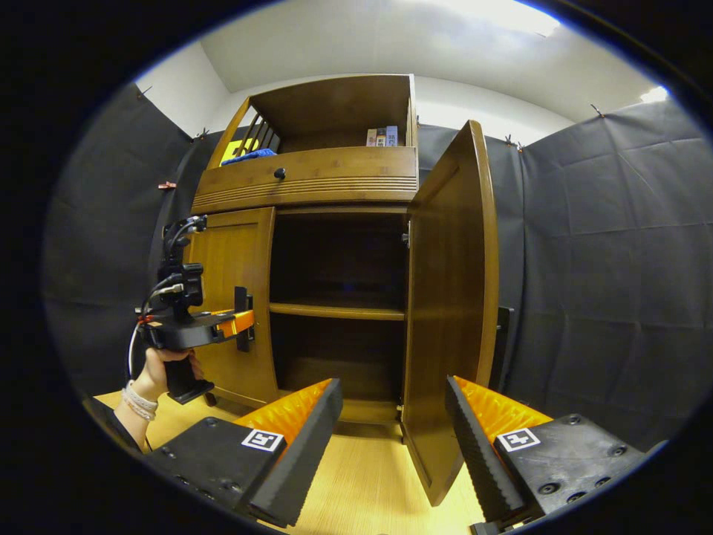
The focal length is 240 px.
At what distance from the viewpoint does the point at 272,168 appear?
0.484m

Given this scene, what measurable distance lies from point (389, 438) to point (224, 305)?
0.520m

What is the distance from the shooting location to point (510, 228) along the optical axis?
93.0 cm

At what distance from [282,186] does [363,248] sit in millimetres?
411

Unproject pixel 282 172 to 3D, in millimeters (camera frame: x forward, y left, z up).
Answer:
(456, 164, 228)

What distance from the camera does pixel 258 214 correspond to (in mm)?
469

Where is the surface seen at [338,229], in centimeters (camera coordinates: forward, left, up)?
(65.3, 5.2, 12.0)

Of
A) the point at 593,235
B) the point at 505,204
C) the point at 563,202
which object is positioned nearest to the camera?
the point at 593,235

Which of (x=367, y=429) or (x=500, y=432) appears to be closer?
(x=500, y=432)

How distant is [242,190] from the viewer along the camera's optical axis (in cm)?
48.6

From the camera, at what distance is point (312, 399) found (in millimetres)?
113

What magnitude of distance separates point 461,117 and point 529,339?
1457 mm

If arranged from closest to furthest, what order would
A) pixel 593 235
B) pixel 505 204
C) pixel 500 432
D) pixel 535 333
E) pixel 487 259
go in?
pixel 500 432
pixel 487 259
pixel 593 235
pixel 535 333
pixel 505 204

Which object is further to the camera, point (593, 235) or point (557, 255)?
point (557, 255)

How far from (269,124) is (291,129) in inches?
4.28

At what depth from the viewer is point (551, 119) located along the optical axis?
101.7 centimetres

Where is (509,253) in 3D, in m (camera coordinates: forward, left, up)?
(0.926, -0.695, 0.077)

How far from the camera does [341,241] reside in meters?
0.826

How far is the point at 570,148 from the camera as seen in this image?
0.605 metres

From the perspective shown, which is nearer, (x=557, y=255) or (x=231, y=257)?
(x=231, y=257)

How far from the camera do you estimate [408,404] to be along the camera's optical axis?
35.8 cm

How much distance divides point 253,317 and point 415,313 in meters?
0.321

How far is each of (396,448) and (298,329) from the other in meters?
0.568
